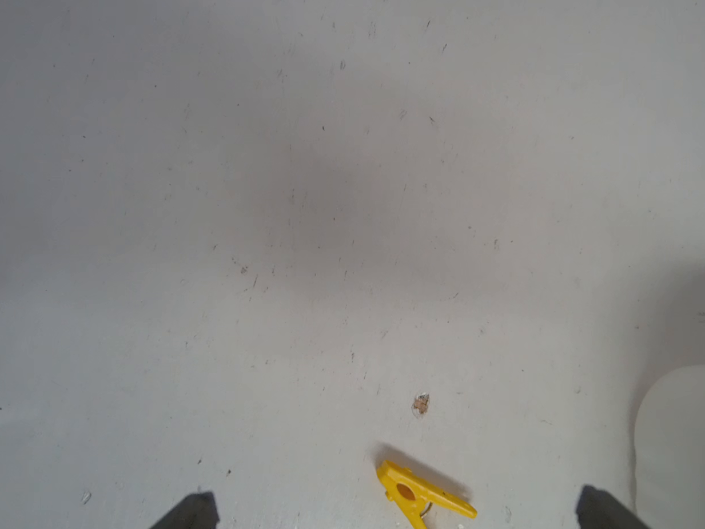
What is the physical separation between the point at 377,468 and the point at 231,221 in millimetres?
143

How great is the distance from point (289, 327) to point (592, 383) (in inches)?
7.10

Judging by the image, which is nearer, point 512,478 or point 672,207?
point 512,478

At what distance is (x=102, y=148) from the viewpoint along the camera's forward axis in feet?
0.64

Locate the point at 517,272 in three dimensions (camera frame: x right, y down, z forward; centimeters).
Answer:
(9.8, 0.5, 22.6)

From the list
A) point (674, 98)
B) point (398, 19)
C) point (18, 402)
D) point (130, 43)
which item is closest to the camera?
point (18, 402)

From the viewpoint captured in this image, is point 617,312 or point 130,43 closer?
point 130,43

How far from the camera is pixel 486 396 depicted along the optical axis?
215 mm

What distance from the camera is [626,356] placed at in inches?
9.10

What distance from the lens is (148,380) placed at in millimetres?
188

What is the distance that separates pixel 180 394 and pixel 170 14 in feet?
0.62

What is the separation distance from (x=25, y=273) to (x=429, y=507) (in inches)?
8.92

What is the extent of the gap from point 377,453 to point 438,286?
0.296 feet

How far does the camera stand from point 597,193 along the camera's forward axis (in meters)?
0.24

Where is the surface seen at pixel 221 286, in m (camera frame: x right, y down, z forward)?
(-0.067, 0.011, 0.198)

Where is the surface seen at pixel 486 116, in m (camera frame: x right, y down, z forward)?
(0.083, -0.085, 0.235)

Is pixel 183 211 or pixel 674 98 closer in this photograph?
pixel 183 211

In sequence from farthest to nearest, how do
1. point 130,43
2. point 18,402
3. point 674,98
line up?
1. point 674,98
2. point 130,43
3. point 18,402

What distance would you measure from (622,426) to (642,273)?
8.9 cm

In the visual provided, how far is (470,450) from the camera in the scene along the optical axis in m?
0.21

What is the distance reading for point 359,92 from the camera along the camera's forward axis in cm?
22.3

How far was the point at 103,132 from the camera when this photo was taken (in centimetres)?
19.7

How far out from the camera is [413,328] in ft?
0.70
